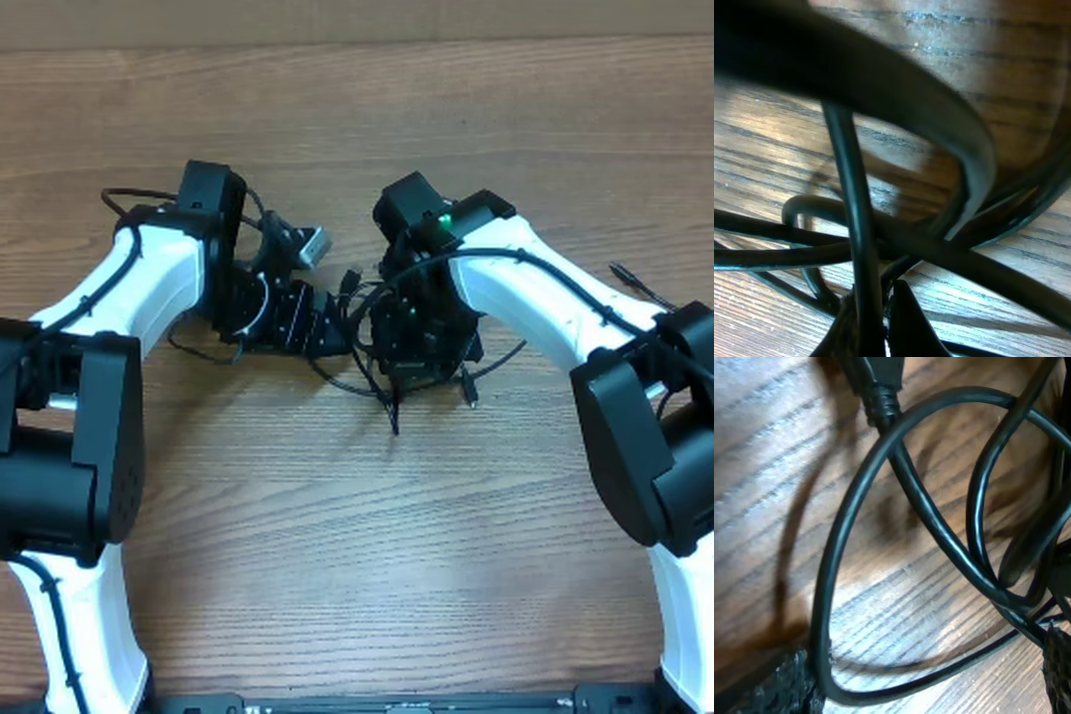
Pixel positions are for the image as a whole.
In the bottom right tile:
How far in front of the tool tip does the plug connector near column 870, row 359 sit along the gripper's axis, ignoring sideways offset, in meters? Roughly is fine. That'd be 0.02 meters.
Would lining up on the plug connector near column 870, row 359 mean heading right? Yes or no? No.
